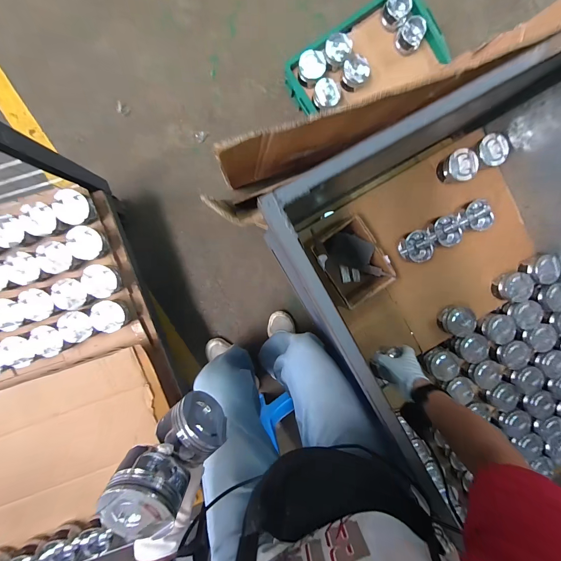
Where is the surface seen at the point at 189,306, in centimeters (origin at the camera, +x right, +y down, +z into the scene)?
(-40.0, 11.2, 117.7)

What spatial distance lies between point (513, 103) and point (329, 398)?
0.84m

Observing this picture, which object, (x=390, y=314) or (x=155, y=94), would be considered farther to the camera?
(x=155, y=94)

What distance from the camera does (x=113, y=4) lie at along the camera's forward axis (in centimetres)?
80.6

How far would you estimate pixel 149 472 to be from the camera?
31.1 centimetres

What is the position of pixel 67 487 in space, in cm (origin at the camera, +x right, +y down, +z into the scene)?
(-60.2, 58.4, 75.9)

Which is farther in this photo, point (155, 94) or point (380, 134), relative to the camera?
point (155, 94)

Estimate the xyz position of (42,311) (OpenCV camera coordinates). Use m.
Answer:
(-0.661, 0.087, 0.745)

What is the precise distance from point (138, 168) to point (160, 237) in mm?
251

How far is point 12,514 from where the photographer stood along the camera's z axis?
0.75 m

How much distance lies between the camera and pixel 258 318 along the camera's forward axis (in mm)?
1030

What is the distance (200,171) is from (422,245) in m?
0.78

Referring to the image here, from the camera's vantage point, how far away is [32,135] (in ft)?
2.93

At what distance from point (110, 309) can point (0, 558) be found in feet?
2.40

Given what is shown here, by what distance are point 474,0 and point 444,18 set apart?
149mm

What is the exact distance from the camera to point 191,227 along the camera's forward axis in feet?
3.27

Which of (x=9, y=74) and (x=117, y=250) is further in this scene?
(x=9, y=74)

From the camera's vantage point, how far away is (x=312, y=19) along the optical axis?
0.97 meters

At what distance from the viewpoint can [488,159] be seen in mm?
722

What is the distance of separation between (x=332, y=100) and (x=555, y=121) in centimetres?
56.3

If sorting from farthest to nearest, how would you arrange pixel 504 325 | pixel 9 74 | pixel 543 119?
pixel 9 74
pixel 504 325
pixel 543 119

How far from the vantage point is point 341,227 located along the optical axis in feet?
2.19

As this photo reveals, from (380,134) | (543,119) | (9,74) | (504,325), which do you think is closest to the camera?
(380,134)
